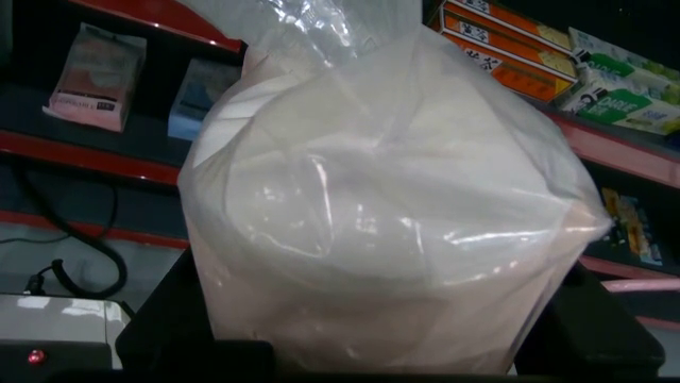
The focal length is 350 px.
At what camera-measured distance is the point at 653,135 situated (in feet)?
1.67

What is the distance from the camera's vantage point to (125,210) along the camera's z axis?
961mm

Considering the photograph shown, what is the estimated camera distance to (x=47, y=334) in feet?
2.61

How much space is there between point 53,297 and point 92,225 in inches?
7.49

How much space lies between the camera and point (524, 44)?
410mm

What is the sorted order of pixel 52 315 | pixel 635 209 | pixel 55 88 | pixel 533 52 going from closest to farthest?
pixel 533 52
pixel 55 88
pixel 52 315
pixel 635 209

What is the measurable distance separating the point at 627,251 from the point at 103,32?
4.756ft

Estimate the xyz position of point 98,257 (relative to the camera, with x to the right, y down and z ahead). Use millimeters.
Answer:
(-658, 178, 970)

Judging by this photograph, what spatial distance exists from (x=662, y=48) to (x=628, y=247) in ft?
2.40

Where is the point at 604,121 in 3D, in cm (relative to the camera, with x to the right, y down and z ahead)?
(37.1, -9.9, 48.2)

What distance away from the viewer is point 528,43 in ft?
1.36

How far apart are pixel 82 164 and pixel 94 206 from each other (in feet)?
1.11

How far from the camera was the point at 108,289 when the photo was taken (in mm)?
950

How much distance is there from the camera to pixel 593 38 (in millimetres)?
475

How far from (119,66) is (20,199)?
502mm

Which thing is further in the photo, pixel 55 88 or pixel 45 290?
pixel 45 290

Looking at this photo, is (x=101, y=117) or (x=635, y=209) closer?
(x=101, y=117)

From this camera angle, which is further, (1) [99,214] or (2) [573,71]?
(1) [99,214]

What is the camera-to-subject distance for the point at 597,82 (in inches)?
16.60

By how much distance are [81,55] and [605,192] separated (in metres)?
1.39

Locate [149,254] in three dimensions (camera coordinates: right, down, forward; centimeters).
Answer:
(-53.6, 17.6, 100.5)

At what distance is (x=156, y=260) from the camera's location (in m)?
1.01

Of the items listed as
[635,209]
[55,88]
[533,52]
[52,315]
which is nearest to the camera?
[533,52]
